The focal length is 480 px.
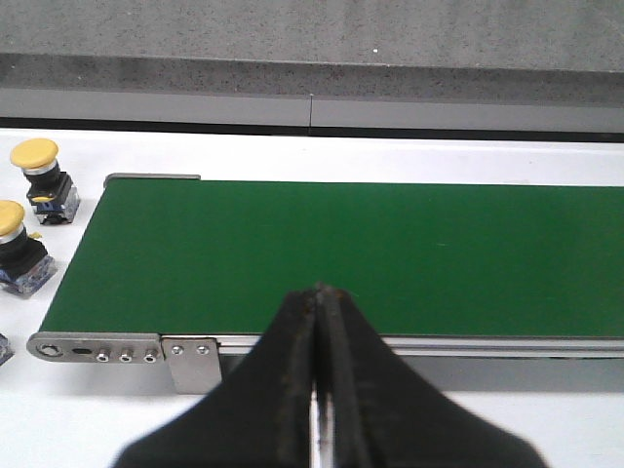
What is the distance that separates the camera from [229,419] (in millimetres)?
64

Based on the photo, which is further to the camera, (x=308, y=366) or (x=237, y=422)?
(x=308, y=366)

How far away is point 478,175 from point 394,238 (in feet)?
0.700

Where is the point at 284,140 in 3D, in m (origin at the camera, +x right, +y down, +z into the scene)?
(-0.034, -0.085, 0.568)

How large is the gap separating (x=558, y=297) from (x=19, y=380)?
380 mm

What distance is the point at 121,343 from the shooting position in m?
0.294

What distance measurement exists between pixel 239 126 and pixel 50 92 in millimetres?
211

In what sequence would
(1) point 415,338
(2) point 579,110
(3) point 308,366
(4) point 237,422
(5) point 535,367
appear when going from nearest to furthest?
(4) point 237,422 < (3) point 308,366 < (1) point 415,338 < (5) point 535,367 < (2) point 579,110

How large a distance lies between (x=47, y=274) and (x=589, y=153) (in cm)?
58.4

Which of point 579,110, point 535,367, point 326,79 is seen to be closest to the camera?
point 535,367

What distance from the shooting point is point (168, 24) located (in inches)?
22.05

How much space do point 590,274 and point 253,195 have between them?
0.258 metres

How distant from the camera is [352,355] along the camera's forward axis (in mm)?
81

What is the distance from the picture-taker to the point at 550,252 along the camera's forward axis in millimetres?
358

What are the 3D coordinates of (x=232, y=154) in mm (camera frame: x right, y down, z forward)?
(-92, -66, 545)

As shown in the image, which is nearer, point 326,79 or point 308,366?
point 308,366

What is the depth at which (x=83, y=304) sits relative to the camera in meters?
0.311

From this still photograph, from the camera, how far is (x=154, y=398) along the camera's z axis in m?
0.338

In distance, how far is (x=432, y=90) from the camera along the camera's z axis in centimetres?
53.0

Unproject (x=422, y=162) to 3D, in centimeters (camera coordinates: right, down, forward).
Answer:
(12.5, -5.7, 54.6)

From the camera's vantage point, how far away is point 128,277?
329 mm

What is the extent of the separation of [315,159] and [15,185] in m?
0.313

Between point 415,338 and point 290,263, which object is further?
point 290,263
